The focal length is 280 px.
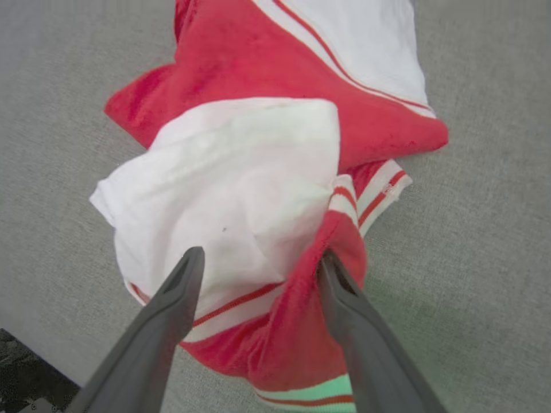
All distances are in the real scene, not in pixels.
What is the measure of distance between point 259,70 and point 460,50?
0.15m

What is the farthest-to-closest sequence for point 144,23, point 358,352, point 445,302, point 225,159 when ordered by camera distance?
point 144,23, point 445,302, point 225,159, point 358,352

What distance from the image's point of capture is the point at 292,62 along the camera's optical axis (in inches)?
5.07

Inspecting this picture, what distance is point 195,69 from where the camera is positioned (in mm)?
129

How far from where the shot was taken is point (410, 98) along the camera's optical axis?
145 millimetres

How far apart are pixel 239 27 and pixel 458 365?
0.645 feet

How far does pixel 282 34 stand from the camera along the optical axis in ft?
0.43

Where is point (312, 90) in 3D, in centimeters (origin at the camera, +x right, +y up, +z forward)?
(1.6, 5.1, 12.6)

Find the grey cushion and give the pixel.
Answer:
(520,229)

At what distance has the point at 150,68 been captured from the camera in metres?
0.19

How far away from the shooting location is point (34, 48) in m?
0.20

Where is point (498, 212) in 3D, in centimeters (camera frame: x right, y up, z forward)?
(12.0, -0.3, 15.7)

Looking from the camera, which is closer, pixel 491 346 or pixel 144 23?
pixel 491 346

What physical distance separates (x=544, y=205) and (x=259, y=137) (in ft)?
0.53

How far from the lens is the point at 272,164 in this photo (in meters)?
0.11

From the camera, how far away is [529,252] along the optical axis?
0.15 meters

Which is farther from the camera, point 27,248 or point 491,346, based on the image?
point 27,248

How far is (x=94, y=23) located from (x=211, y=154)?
0.20 meters
